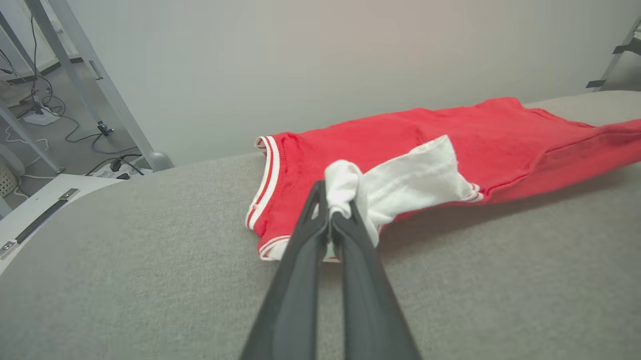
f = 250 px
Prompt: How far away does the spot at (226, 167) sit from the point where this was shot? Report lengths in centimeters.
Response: 29.9

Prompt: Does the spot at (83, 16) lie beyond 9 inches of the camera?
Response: yes

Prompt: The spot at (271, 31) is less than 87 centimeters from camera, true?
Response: yes

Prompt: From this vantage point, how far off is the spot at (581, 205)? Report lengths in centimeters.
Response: 21.4

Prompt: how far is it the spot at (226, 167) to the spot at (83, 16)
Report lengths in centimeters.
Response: 34.0

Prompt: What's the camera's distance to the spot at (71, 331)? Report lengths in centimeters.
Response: 16.9

